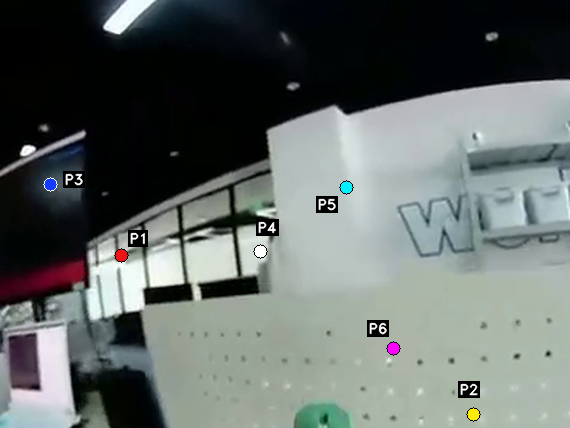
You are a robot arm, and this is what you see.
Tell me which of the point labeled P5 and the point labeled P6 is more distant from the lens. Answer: the point labeled P5
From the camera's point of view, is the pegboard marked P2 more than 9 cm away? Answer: yes
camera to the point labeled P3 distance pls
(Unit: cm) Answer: 61 cm
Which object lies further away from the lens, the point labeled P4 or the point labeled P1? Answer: the point labeled P1
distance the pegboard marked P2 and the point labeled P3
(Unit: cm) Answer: 83 cm
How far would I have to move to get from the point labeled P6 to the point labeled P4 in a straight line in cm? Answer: 376 cm
